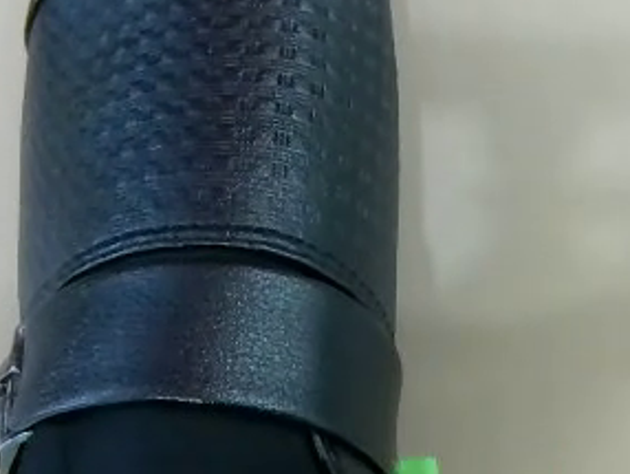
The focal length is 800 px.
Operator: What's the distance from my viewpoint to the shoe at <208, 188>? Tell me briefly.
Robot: It's 5.1 in away.
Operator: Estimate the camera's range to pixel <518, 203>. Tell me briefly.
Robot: About 7.6 in from the camera.
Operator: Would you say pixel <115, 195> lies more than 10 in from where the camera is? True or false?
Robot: false
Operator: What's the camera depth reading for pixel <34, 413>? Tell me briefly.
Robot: Around 4.6 in.
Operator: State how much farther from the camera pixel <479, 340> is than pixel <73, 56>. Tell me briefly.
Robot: About 1.9 in.
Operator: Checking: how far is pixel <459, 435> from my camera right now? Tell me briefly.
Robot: 7.9 in, roughly.
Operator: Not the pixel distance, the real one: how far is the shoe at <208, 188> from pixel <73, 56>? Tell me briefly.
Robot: Looks like 1.8 in.
